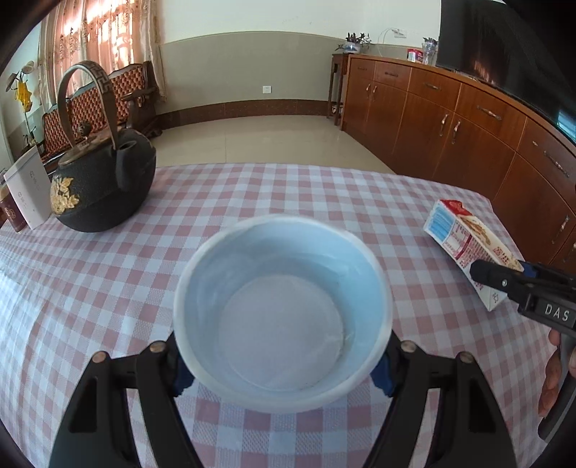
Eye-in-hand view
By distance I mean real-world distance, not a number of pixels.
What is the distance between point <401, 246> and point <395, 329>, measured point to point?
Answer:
8.5 cm.
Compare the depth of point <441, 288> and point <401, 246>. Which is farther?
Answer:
Point <401, 246>.
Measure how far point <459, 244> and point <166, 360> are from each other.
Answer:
21.5 cm.
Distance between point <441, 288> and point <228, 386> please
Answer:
18.0 cm.
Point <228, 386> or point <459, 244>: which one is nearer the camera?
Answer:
Point <228, 386>.
